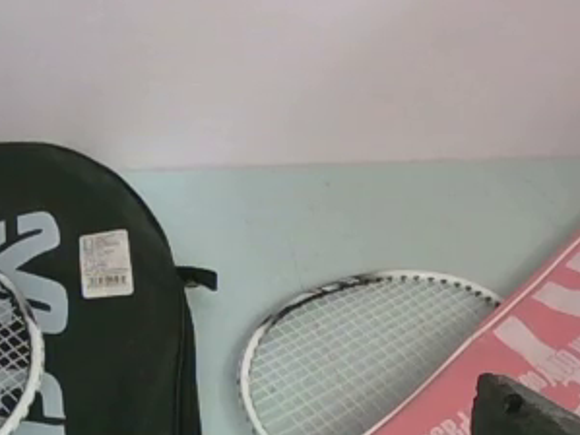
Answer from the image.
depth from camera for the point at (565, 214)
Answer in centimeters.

Its depth is about 76 centimeters.

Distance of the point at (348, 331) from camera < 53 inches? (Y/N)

Y

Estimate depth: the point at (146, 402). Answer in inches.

Around 20 inches.

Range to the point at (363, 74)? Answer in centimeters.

Around 71 centimeters.

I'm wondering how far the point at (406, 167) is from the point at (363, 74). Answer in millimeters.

Roughly 109 millimeters.

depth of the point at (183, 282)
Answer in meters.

It's about 0.60 meters away.

